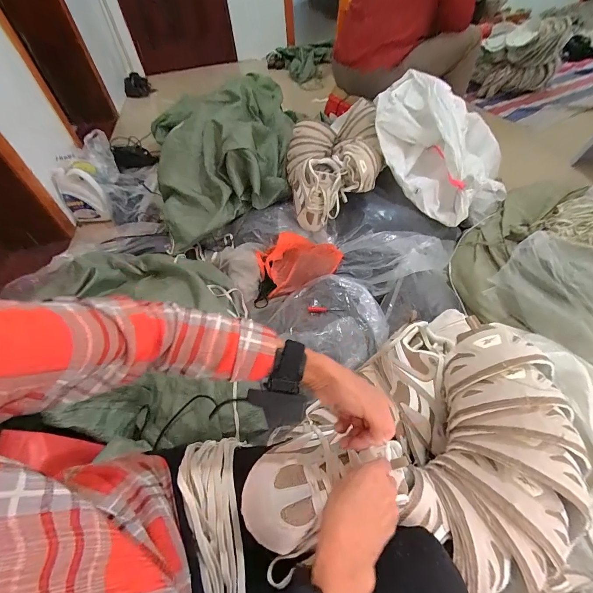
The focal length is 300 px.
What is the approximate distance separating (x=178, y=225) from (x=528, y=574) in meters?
1.173

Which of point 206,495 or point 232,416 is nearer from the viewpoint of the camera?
point 206,495

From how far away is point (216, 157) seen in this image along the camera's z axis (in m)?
1.140

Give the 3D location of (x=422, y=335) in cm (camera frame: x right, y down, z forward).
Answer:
(23.1, 7.2, 55.8)

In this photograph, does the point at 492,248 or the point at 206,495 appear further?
the point at 492,248

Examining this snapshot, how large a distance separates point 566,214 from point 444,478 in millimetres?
979

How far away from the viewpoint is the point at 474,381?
0.447 meters

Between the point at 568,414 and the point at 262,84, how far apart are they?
63.12 inches

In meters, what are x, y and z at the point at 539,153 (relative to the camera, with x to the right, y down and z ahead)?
(1.319, -0.777, 1.648)

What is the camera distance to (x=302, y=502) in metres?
0.354

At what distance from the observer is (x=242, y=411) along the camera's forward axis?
2.143 feet

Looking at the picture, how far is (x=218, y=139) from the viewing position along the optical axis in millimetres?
1085

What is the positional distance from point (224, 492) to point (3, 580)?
26.5 centimetres

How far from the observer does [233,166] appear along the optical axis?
3.440 ft

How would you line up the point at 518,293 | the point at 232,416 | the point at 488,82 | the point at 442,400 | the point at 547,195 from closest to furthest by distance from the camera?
the point at 442,400 → the point at 232,416 → the point at 518,293 → the point at 547,195 → the point at 488,82

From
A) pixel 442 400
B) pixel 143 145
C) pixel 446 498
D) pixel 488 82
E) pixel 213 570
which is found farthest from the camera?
pixel 488 82

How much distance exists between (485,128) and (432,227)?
0.451 meters

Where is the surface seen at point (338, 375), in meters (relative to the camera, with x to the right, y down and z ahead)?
(0.049, 0.092, 0.353)

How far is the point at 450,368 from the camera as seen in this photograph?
47.6 centimetres

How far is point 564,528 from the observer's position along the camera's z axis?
0.377 m

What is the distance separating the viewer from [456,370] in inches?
18.35

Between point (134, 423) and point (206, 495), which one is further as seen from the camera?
point (134, 423)

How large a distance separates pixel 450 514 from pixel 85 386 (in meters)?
0.447
